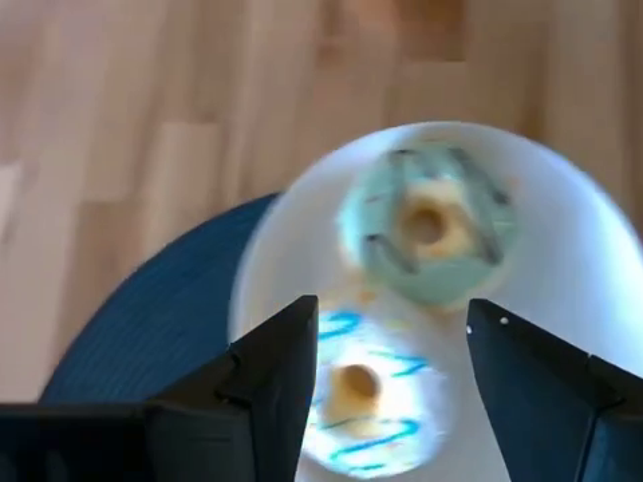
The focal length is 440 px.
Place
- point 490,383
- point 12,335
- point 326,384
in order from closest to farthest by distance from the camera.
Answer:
point 490,383 < point 326,384 < point 12,335

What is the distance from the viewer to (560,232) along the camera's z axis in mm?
216

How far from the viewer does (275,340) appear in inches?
3.11

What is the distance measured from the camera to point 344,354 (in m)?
0.178

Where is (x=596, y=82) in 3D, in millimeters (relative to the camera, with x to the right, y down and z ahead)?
(158, -92, 235)

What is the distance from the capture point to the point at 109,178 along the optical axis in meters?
0.267

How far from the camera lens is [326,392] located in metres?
0.186

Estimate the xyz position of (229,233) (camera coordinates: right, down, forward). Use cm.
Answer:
(-5.0, -0.4, 24.6)

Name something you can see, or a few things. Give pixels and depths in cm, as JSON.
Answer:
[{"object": "green-iced donut", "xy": [429, 229], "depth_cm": 20.5}, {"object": "white plate", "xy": [600, 308], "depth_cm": 20.5}]

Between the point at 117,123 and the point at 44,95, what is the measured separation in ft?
0.175

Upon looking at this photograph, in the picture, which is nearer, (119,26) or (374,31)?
(374,31)

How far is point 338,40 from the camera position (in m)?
0.264

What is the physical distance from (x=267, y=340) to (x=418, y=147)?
15.9 centimetres

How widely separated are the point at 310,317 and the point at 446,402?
11.4 cm

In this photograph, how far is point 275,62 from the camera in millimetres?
267

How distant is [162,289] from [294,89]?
0.137 m

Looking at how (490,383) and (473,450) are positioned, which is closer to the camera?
(490,383)

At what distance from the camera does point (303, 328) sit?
8.6cm
